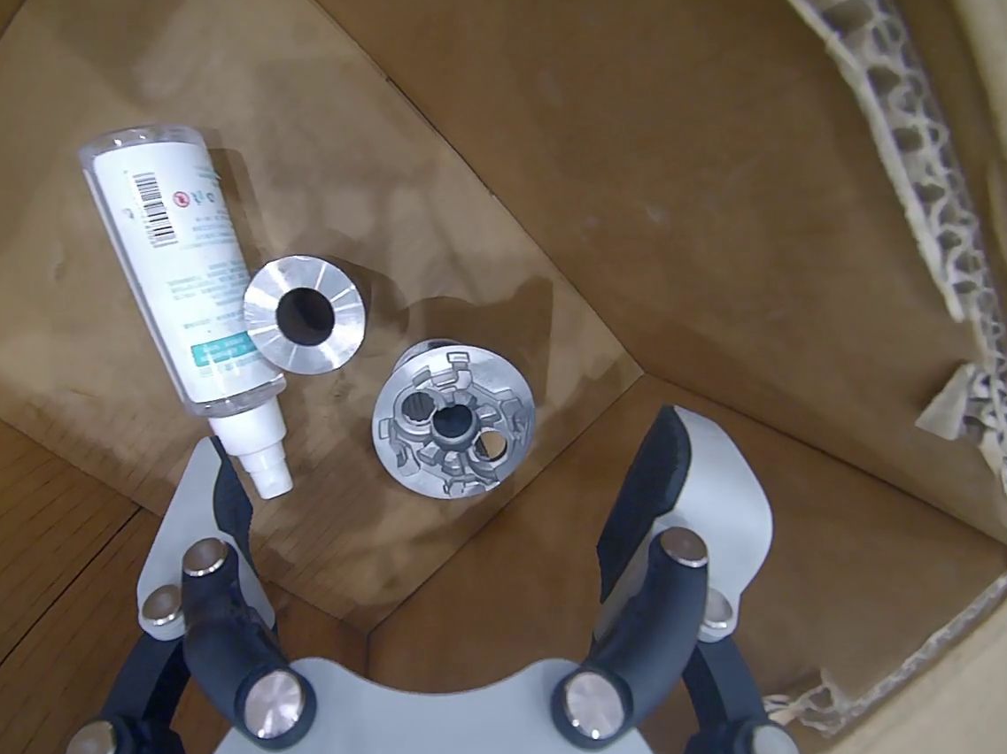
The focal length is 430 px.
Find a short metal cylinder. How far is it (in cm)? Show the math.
Pixel: (303, 311)
Opposite edges: (244, 315), (366, 315)
Size in pixels = 366 - 244 = 122 px
Real size ~ 3.9 cm
Depth = focal length * real size / size in pixels = 430 * 3.9 / 122 = 13.7 cm
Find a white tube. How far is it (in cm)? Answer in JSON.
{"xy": [153, 180], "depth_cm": 12.8}
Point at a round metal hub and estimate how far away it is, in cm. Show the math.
Pixel: (449, 421)
Opposite edges: (421, 494), (486, 349)
Size in pixels = sqrt((486 - 421)**2 + (494 - 349)**2) = 159 px
Real size ~ 5.9 cm
Depth = focal length * real size / size in pixels = 430 * 5.9 / 159 = 16.0 cm
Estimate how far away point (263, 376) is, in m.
0.162
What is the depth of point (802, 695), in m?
0.093
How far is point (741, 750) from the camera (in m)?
0.062
